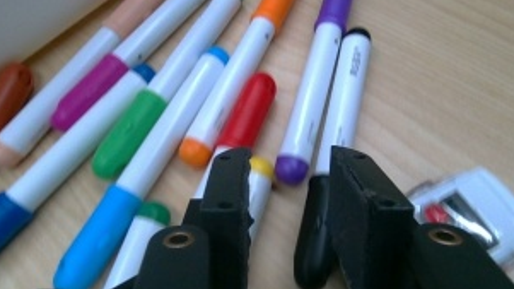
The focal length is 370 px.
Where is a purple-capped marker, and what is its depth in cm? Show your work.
Position in the image: (304, 123)
Endpoints: (304, 73), (331, 80)
Span in pixels = √((331 - 304)² + (80 - 73)²) = 28 px
Real span ≈ 1.3 cm
Depth = focal length × real span / span in pixels = 370 × 1.3 / 28 = 17.2 cm
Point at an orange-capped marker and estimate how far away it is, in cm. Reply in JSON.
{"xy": [277, 2], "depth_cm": 20.4}
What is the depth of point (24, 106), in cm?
19.6
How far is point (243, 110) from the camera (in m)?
0.174
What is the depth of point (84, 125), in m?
0.177
